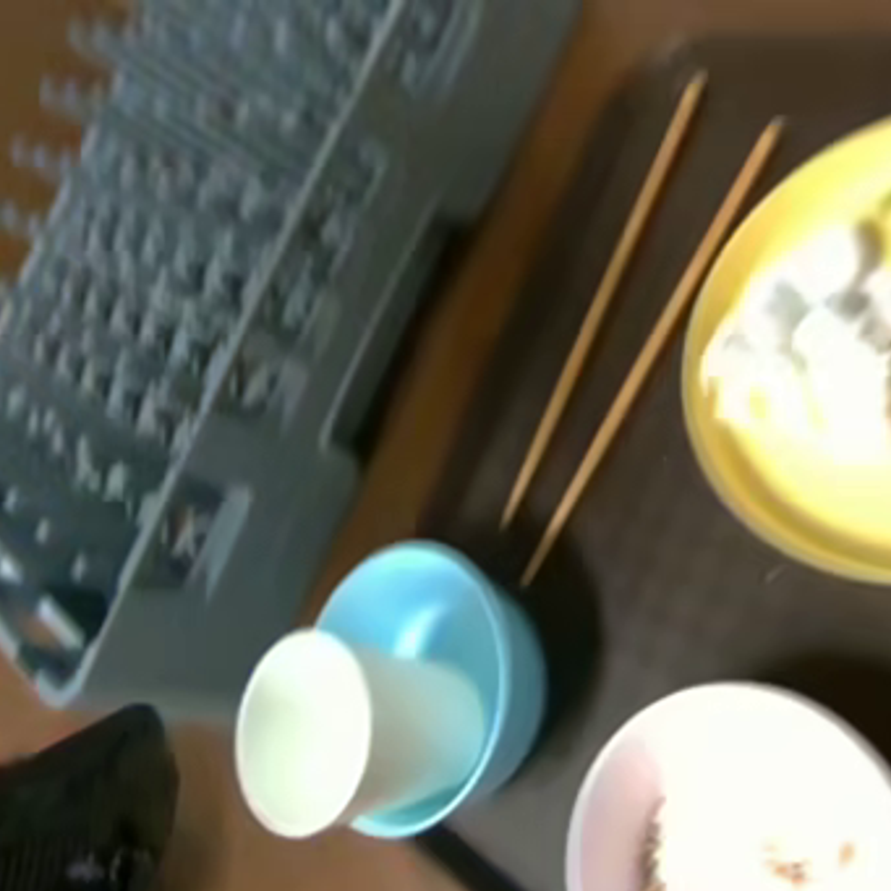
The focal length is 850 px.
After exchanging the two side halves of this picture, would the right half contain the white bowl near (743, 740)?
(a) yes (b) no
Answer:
(b) no
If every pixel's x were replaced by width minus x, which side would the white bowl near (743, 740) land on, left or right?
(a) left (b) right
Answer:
(a) left
